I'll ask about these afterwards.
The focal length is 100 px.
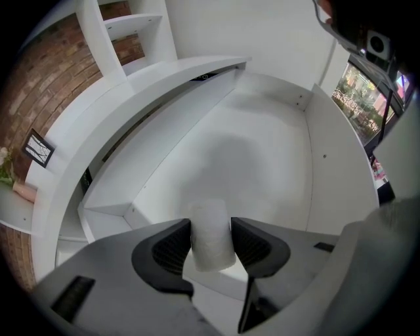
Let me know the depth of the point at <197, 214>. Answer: 9.9cm.
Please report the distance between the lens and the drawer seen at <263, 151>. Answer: 17.8cm.
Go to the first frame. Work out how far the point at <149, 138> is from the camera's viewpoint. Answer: 14.1cm.
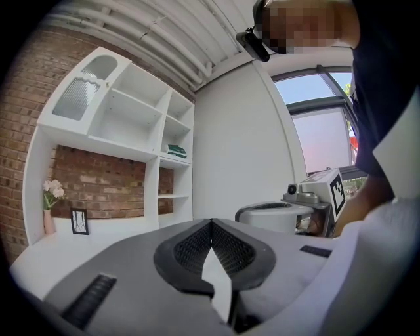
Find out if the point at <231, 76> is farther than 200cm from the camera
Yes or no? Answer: No.
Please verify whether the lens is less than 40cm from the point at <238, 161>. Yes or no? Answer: No.
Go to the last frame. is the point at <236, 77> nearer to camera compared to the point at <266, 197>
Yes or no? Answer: No.
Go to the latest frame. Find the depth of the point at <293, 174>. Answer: 64.4cm.
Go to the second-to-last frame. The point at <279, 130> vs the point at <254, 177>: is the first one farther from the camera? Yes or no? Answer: Yes.
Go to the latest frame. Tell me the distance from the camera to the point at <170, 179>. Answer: 100.1cm.
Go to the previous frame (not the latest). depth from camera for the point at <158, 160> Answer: 17.5cm.
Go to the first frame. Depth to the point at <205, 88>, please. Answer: 19.2cm.
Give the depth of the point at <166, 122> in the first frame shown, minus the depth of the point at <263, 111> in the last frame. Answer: -70.8cm.
